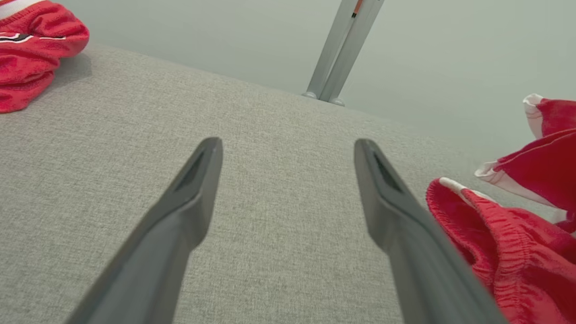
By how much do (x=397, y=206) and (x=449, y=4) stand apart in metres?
0.699

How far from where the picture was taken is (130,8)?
1.932 feet

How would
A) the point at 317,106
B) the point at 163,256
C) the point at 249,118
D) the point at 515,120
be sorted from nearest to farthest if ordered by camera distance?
the point at 163,256, the point at 249,118, the point at 317,106, the point at 515,120

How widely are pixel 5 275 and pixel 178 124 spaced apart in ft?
0.535

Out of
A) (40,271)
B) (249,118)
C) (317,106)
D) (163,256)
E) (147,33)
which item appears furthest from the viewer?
(147,33)

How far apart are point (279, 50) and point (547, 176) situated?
530mm

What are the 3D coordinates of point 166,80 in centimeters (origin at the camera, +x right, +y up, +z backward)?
(-13.1, 8.9, -34.6)

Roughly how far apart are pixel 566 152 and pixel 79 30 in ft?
1.312

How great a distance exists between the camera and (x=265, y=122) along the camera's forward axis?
33.5 cm

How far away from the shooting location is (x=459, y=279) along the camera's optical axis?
0.065m

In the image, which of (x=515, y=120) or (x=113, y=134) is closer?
(x=113, y=134)

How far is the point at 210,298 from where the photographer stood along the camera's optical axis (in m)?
0.190

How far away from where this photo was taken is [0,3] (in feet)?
0.782

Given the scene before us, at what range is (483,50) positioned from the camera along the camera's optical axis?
0.692m

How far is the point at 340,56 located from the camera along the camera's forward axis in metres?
0.684

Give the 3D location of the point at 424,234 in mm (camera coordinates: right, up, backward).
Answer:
(30, -15, -74)

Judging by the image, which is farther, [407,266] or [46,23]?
[46,23]

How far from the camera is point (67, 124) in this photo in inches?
9.78

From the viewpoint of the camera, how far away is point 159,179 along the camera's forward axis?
0.236 metres

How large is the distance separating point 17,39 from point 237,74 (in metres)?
0.471

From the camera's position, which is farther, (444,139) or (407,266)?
(444,139)

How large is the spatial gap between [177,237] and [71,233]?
155 mm

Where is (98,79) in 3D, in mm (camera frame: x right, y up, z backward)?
(-186, 80, -308)
